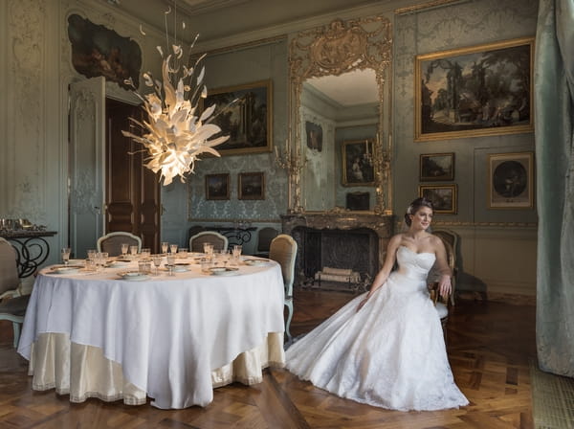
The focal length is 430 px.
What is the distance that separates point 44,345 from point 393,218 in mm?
4976

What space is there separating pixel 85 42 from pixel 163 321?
570 cm

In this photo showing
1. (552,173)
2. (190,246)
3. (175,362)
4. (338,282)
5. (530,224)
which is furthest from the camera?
(338,282)

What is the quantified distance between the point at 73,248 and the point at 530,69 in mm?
6898

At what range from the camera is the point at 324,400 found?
271cm

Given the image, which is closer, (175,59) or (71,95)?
(71,95)

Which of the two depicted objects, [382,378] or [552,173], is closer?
[382,378]

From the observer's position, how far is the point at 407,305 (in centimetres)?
297

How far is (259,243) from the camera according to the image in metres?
7.25

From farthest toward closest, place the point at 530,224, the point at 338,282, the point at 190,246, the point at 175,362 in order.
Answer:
the point at 338,282 → the point at 530,224 → the point at 190,246 → the point at 175,362

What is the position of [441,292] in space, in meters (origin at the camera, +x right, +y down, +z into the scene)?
(1.09, 0.55, 3.03)

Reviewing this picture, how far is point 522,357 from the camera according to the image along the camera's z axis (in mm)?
3547

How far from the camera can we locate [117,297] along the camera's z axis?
254 cm

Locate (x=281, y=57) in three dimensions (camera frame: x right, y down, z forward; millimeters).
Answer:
(-91, -2714, 7426)

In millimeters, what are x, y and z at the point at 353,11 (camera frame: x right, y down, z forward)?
(1051, -3212, 6762)

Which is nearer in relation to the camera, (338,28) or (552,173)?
(552,173)

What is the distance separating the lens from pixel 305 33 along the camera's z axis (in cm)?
716

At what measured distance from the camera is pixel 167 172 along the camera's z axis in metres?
3.38

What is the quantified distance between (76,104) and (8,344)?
375 centimetres

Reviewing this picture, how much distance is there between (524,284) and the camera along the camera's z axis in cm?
575

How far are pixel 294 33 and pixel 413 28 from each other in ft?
6.54

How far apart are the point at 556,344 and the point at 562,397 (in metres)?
0.53

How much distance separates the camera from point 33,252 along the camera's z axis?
238 inches
